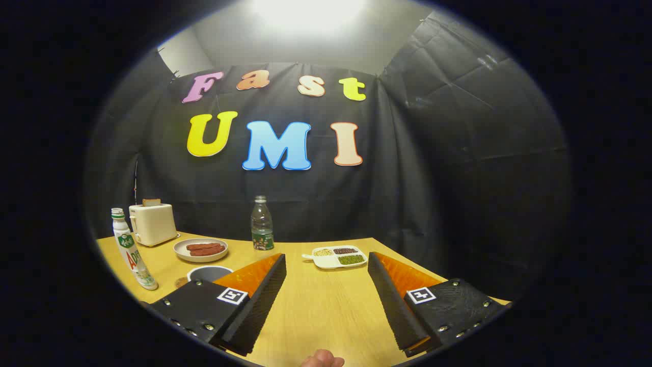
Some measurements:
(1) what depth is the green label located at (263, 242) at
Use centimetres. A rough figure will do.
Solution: 42 cm
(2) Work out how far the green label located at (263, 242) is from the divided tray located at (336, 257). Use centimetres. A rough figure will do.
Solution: 21 cm
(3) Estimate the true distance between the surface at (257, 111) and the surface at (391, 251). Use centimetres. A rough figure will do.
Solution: 102 cm
